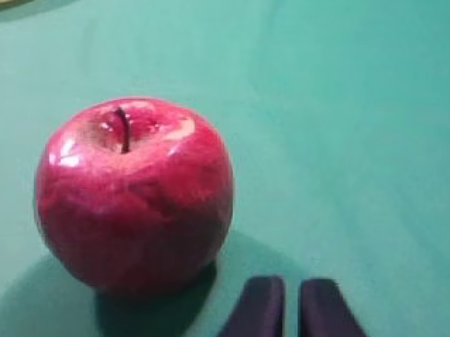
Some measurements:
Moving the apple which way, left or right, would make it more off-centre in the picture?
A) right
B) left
B)
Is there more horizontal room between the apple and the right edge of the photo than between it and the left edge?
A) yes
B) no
A)
